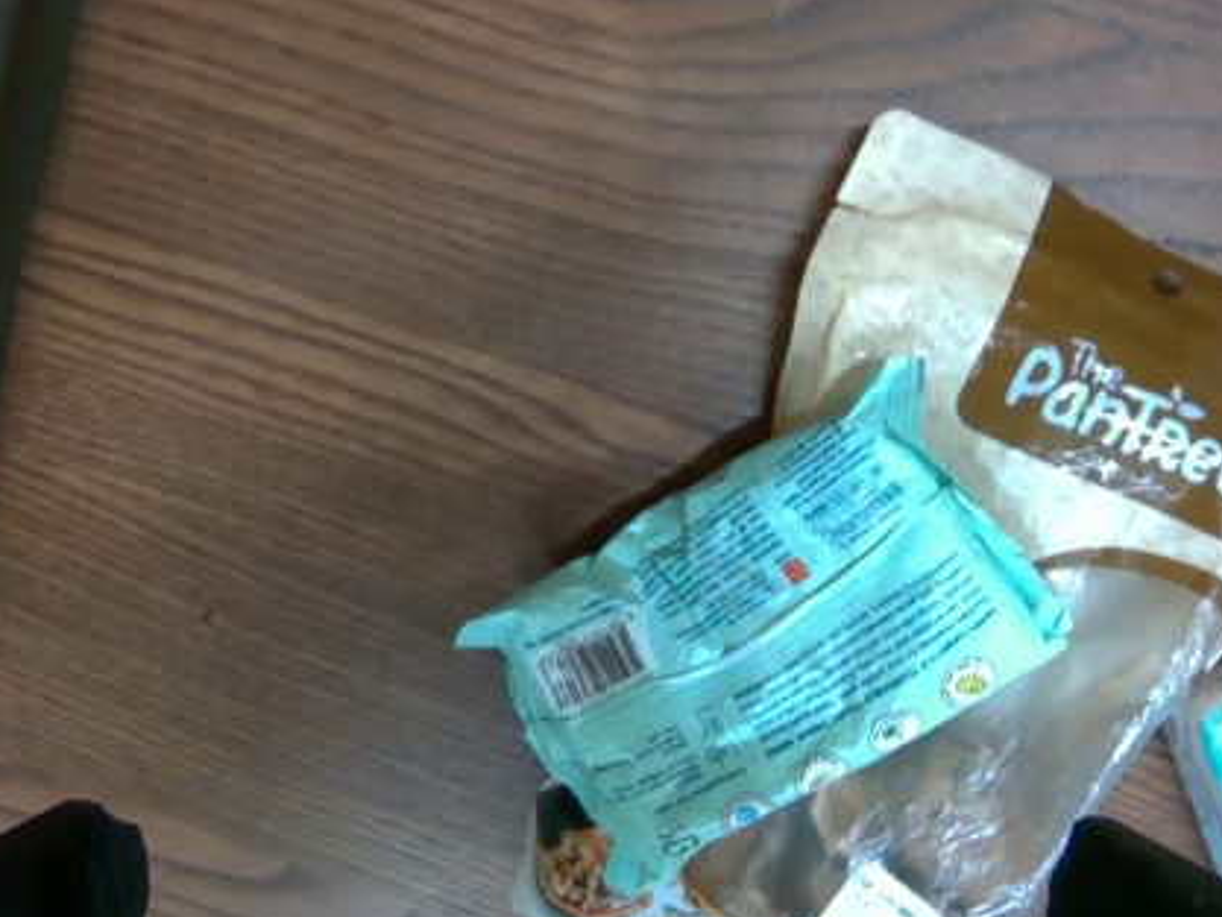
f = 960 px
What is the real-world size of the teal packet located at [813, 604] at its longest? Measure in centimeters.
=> 11.5 centimeters
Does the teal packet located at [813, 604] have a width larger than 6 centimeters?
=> Yes
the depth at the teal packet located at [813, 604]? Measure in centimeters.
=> 21.3 centimeters
